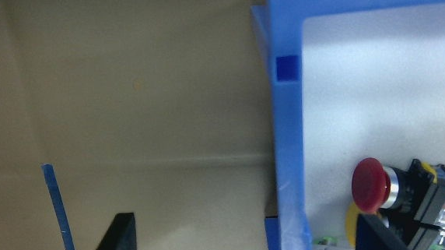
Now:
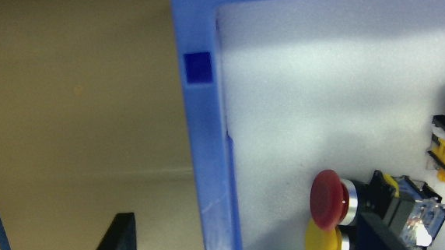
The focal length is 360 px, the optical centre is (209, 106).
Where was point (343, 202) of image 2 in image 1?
[385, 187]
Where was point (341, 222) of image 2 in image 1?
[382, 205]
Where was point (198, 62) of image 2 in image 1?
[285, 63]
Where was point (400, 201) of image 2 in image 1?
[437, 187]
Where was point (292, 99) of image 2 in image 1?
[338, 93]
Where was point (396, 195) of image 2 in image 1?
[434, 181]
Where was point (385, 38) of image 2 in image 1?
[427, 37]
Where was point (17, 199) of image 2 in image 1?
[78, 182]
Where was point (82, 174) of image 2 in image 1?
[137, 160]
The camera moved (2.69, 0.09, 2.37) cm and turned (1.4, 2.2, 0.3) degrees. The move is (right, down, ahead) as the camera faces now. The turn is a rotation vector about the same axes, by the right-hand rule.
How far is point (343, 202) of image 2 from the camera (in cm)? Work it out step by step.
Match in image 1: (385, 187)
Lens distortion: small
Corrected for the turn = (385, 187) rotated by (-1.4, -2.2, -0.3) degrees = (370, 194)
Parallax in x = 370 - 343 = 27 px
Pixels from centre = 370 - 209 = 161 px
Depth = (focal length * move right - pixels from centre * move ahead) / parallax = (360 * 2.69 - 161 * 2.37) / 27 = (968.4 - 381.57) / 27 = 586.83 / 27 = 21.7 cm
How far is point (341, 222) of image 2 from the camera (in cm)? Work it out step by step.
Match in image 1: (382, 205)
Lens distortion: small
Corrected for the turn = (382, 205) rotated by (-1.4, -2.2, -0.3) degrees = (367, 212)
Parallax in x = 367 - 341 = 26 px
Pixels from centre = 367 - 209 = 158 px
Depth = (focal length * move right - pixels from centre * move ahead) / parallax = (360 * 2.69 - 158 * 2.37) / 26 = (968.4 - 374.46) / 26 = 593.94 / 26 = 22.8 cm
